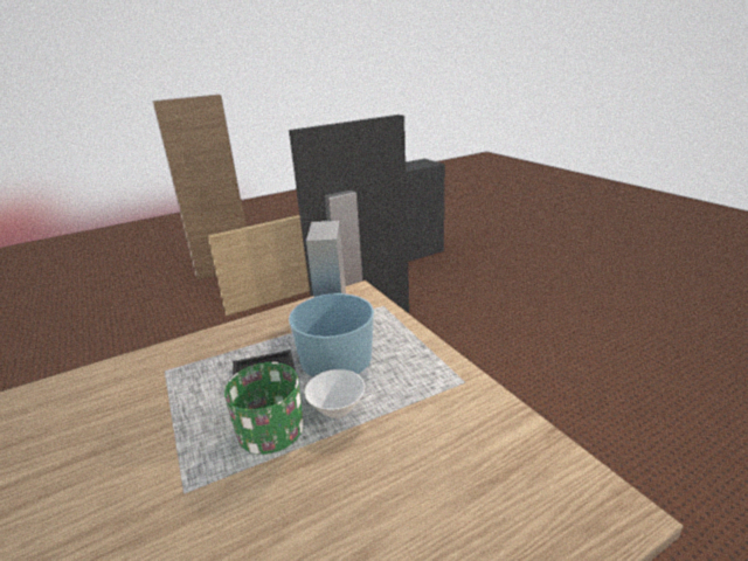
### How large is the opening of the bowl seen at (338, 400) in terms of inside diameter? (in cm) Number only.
10.9

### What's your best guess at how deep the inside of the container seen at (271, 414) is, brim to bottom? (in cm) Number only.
9.8

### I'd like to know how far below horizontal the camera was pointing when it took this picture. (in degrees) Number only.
27

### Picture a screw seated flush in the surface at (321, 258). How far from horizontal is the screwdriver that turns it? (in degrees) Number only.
0

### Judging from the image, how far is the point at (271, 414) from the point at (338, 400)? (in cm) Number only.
17.7

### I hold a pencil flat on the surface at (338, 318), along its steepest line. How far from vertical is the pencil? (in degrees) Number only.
6

